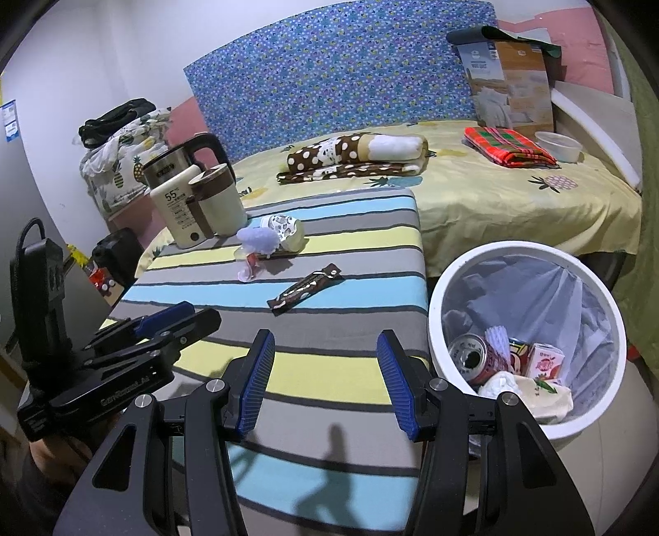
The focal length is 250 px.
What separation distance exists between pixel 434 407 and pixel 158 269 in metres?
0.58

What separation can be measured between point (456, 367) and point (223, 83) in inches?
68.23

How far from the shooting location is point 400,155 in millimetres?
658

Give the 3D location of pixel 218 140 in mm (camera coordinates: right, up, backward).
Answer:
(-223, 287, -459)

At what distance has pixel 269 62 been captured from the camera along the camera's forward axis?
1047mm

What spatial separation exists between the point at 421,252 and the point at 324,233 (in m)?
0.15

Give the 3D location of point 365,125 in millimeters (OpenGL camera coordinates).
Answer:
(249, 838, -1246)

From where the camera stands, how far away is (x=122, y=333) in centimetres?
15.7

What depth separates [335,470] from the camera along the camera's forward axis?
14.3 cm

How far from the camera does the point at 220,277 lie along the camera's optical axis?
0.38 meters

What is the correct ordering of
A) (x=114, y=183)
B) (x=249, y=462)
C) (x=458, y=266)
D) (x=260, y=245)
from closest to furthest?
1. (x=249, y=462)
2. (x=458, y=266)
3. (x=260, y=245)
4. (x=114, y=183)

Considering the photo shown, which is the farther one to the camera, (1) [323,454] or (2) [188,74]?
(2) [188,74]

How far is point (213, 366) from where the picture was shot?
24.6cm

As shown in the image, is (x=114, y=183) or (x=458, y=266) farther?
(x=114, y=183)

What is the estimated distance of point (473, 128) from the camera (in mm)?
754

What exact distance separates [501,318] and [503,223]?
12.45 inches

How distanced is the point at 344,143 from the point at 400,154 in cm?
18.7

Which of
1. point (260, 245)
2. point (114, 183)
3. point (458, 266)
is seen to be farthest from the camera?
point (114, 183)

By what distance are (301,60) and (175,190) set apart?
3.891ft

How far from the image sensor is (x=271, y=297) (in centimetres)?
30.9

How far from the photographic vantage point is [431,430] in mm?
62

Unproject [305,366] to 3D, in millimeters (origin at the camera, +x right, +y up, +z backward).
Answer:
(-15, -85, -222)
